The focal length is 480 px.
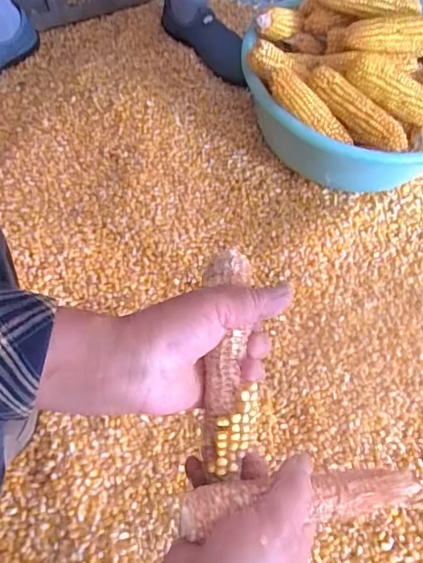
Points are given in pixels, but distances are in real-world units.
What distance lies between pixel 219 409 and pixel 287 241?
501 millimetres

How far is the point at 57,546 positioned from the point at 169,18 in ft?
3.55

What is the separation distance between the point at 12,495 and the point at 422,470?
0.54m

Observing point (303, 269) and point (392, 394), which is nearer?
point (392, 394)

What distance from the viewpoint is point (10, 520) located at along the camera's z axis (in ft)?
1.90

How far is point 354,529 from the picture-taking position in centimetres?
59.2

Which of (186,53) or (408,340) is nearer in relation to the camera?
(408,340)

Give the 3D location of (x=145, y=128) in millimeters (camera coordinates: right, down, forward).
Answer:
(-123, -289, 948)

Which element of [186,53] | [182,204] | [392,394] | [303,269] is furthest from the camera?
[186,53]

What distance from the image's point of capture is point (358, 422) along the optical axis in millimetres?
648

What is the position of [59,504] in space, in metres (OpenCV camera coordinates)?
(-0.187, 0.277, 0.584)

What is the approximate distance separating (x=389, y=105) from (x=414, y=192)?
0.625 ft

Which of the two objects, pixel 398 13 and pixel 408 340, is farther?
pixel 398 13

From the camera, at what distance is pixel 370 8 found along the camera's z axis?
0.85 meters

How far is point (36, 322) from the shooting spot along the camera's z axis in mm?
271

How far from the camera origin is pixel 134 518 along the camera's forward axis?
22.96 inches

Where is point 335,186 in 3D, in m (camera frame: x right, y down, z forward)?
(0.223, -0.168, 0.860)

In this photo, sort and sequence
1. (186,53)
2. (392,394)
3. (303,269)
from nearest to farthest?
(392,394) < (303,269) < (186,53)

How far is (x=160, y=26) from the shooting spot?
4.072ft

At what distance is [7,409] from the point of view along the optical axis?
0.28 meters

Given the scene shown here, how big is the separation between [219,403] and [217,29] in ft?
3.27

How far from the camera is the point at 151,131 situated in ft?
3.10

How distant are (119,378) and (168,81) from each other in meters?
0.92
